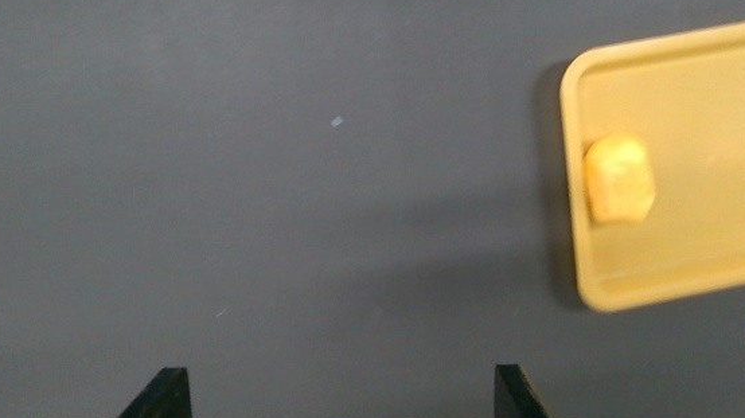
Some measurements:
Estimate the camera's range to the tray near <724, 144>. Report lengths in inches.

Roughly 20.7 inches from the viewpoint.

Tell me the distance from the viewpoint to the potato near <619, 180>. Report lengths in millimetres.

Close to 481 millimetres.

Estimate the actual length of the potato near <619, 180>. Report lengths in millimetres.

Estimated 84 millimetres.

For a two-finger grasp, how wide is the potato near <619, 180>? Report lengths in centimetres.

Roughly 6.0 centimetres.

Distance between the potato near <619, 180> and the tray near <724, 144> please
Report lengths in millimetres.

Estimated: 141 millimetres.

